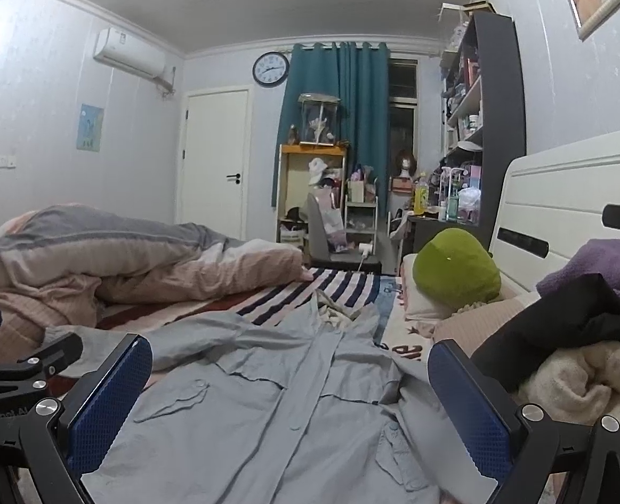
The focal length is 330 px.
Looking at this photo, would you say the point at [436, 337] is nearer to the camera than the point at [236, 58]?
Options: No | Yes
Yes
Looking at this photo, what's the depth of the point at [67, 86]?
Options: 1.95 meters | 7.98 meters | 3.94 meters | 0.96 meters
1.95 meters
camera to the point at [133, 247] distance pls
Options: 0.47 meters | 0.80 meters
0.80 meters
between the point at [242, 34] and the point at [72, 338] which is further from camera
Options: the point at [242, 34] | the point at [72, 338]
the point at [242, 34]
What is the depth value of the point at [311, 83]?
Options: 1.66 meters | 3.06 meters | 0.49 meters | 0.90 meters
3.06 meters
